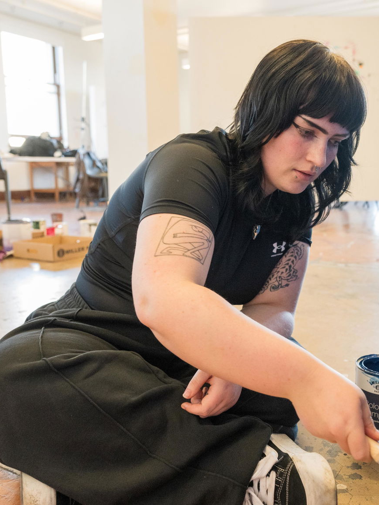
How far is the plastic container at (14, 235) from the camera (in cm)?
310.4
